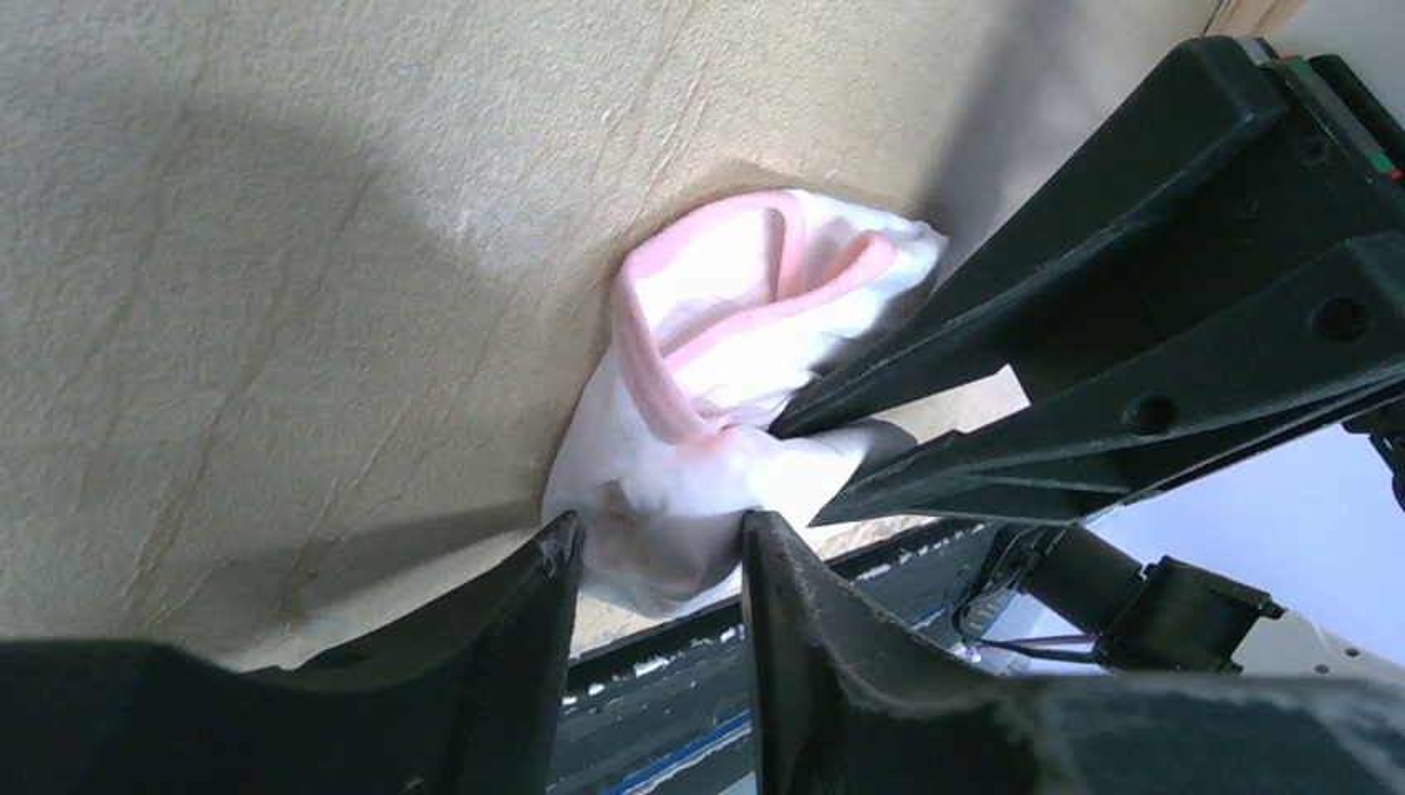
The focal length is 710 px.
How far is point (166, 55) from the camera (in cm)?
7.4
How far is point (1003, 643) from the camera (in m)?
0.524
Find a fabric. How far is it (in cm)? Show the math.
Position in the image: (787, 272)
Endpoints: (669, 615), (811, 195)
Apparent size = √((811 − 669)² + (615 − 195)²) = 443 px
True size ≈ 9.7 cm
Depth = focal length × true size / apparent size = 710 × 9.7 / 443 = 15.5 cm
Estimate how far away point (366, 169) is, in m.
0.093
